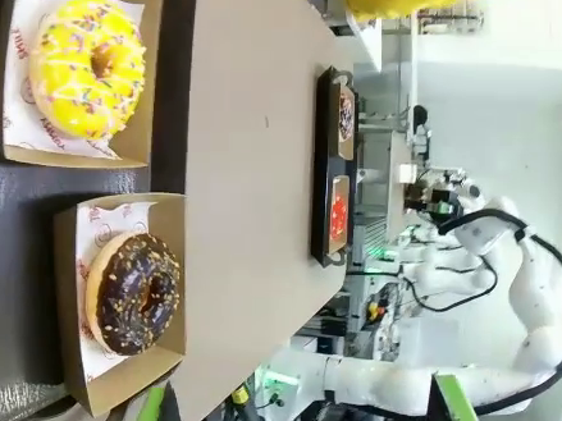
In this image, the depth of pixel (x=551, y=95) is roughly 374 centimeters.
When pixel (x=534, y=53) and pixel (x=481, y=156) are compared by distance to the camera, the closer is pixel (x=534, y=53).
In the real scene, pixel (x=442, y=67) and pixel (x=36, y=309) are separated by 419 centimeters, point to point.
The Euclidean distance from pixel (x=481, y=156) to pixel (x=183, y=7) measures 441 centimeters.
